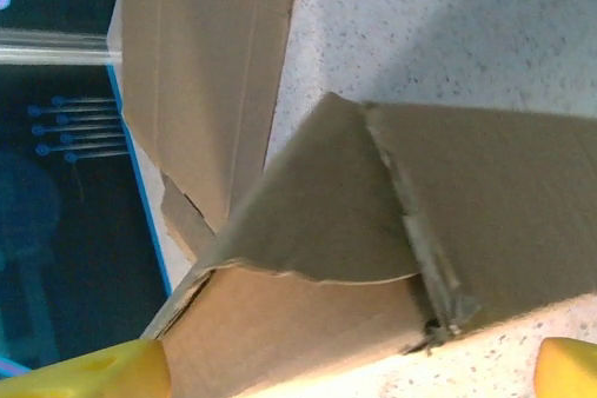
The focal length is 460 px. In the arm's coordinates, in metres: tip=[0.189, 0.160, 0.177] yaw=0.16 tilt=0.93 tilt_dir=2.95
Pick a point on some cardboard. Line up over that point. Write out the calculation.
Cardboard: at (524, 212)
Going straight down, the gripper lands at: (355, 362)
Error right in the picture: about 0.007 m
Error up in the picture: about 0.026 m
Picture right, in the arm's axes = (cos(yaw), sin(yaw)) = (cos(0.16), sin(0.16)) = (0.987, 0.159)
Picture up, in the arm's axes = (-sin(yaw), cos(yaw)) = (-0.159, 0.987)
Move = error right * picture right + error up * picture up = 0.007 * (0.987, 0.159) + 0.026 * (-0.159, 0.987) = (0.003, 0.027) m
Goal = tip + move = (0.189, 0.160) + (0.003, 0.027) = (0.192, 0.187) m
Distance to move = sqrt(0.003^2 + 0.027^2) = 0.027 m
Lined up to begin with (within 0.02 m)? 0.027 >= 0.02, so no
